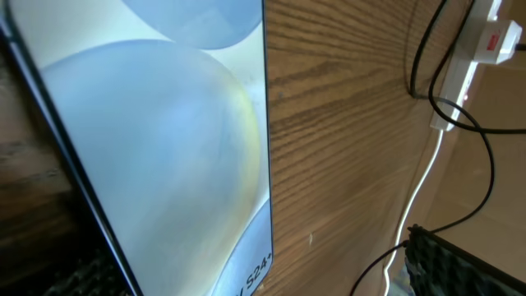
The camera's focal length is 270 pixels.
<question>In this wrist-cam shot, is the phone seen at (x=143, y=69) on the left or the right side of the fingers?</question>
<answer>Measured against the claw, the phone seen at (x=143, y=69) lies left.</answer>
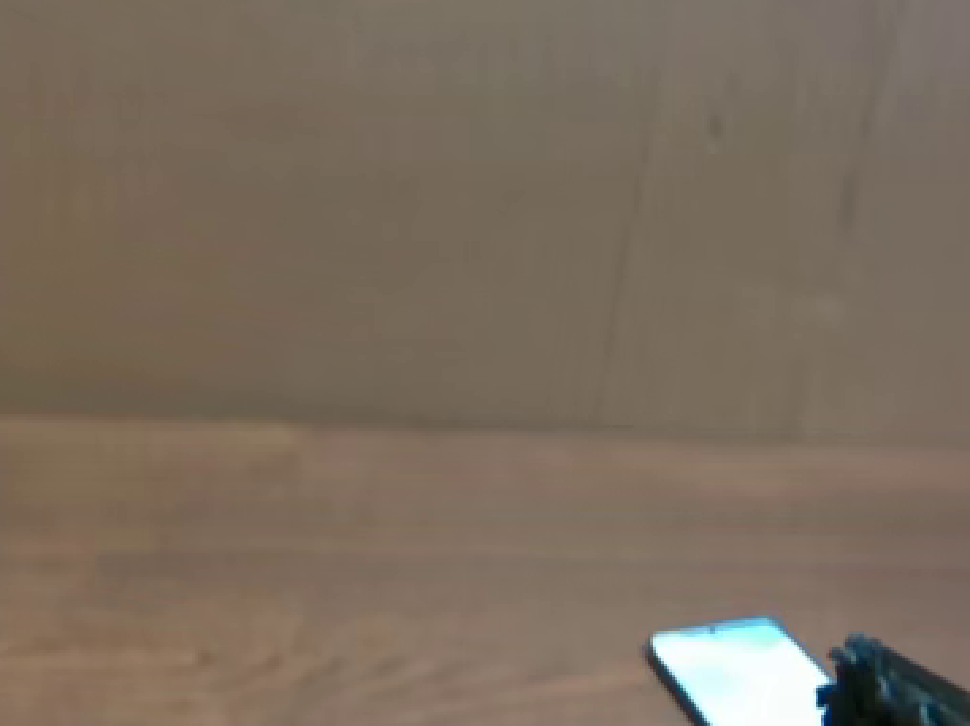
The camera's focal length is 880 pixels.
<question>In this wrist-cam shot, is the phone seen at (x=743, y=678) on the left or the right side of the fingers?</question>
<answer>Measured against the claw, the phone seen at (x=743, y=678) lies right.</answer>
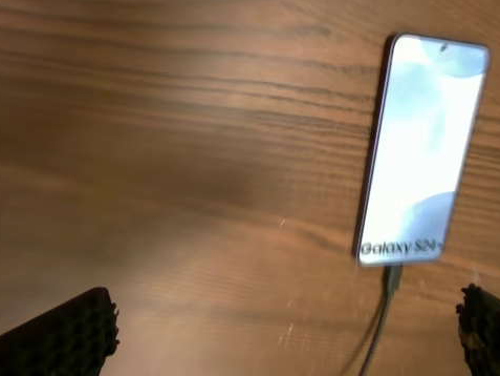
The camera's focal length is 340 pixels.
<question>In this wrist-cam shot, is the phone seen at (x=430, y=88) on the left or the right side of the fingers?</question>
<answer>Measured against the claw, the phone seen at (x=430, y=88) lies right.</answer>
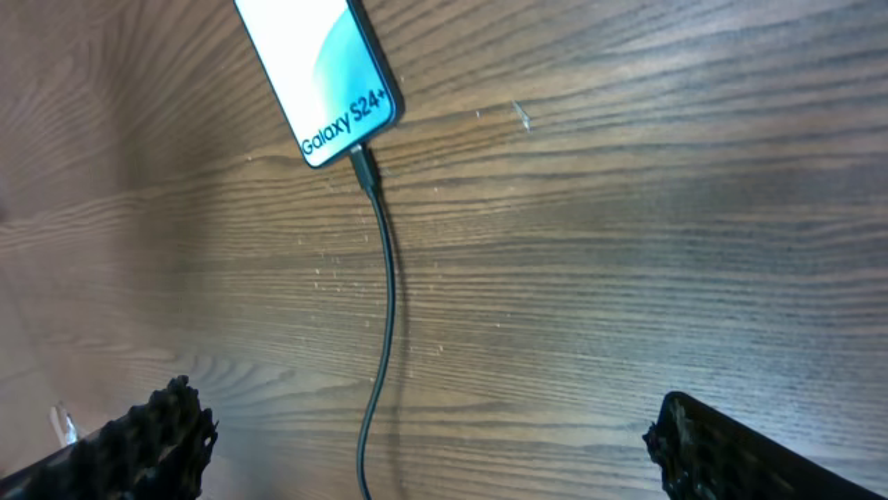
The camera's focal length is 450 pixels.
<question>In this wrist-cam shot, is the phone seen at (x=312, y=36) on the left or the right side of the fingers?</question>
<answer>Measured against the claw, the phone seen at (x=312, y=36) lies left.</answer>
